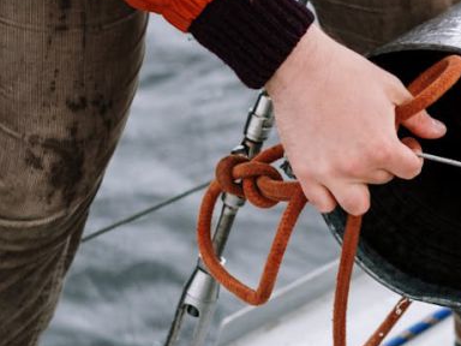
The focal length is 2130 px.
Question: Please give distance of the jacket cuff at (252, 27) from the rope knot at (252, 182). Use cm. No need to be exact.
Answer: 14cm

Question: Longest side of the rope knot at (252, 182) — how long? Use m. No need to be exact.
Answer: 0.06m

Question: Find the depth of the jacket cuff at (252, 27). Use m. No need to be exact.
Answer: 1.57m

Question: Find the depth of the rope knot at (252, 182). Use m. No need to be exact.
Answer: 1.66m

